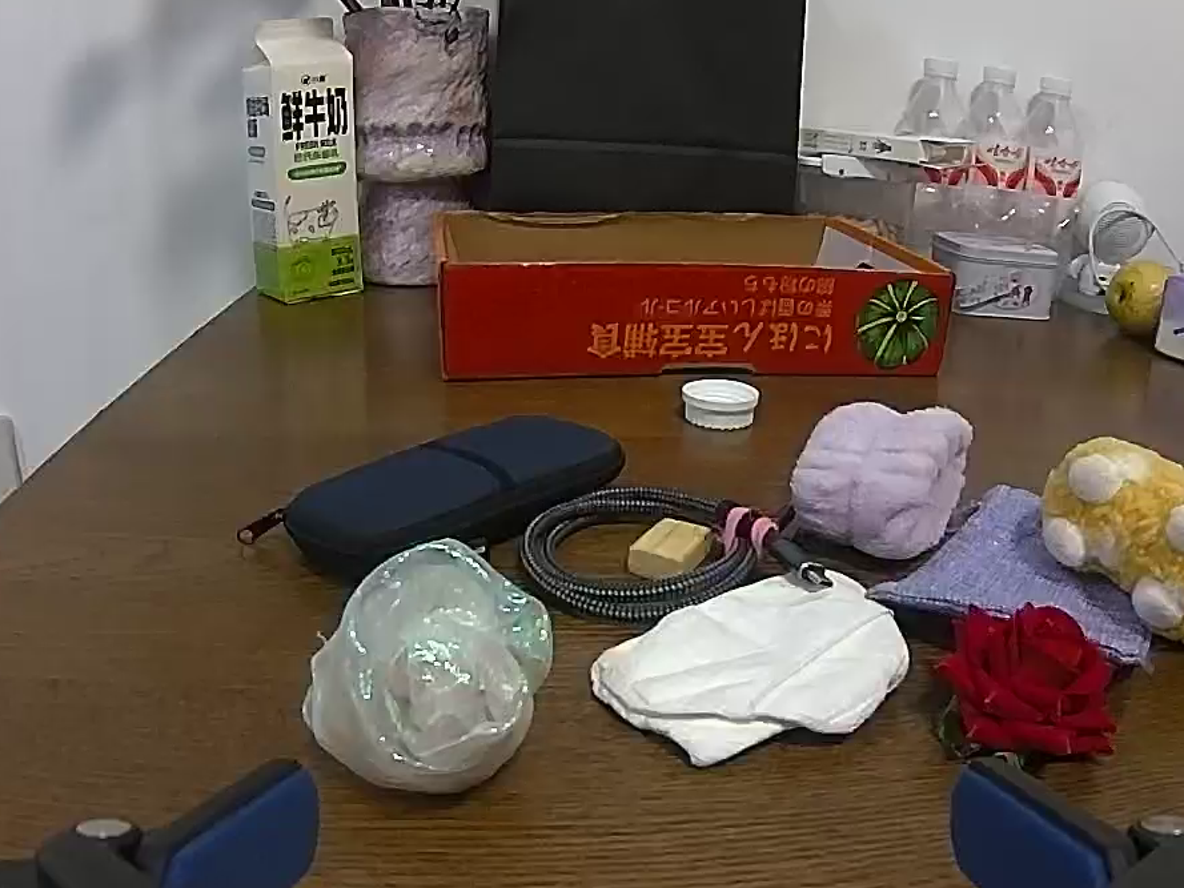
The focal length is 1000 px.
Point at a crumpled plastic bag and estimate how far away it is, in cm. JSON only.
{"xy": [430, 666], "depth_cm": 23.4}
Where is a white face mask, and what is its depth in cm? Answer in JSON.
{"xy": [757, 666], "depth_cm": 30.4}
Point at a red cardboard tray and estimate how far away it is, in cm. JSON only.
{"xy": [695, 324], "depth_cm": 59.0}
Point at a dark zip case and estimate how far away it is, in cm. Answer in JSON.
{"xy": [452, 489], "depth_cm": 37.5}
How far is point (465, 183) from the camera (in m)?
0.79
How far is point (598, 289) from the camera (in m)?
0.57
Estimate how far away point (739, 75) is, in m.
0.75
